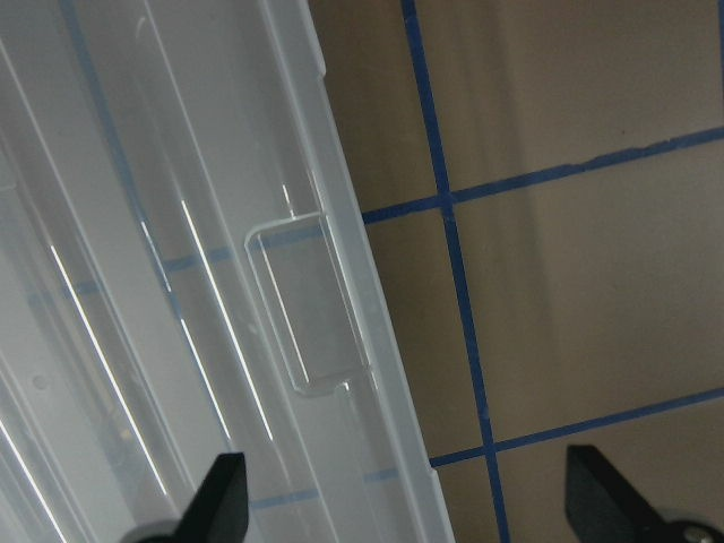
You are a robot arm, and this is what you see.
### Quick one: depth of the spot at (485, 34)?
39.1cm

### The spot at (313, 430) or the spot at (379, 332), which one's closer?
the spot at (379, 332)

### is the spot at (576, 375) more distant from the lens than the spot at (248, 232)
yes

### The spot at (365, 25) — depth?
38.4cm

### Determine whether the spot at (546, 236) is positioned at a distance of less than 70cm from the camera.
yes

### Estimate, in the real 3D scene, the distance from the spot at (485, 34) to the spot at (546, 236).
16.7cm

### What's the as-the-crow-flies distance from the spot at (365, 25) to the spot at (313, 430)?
32.3cm

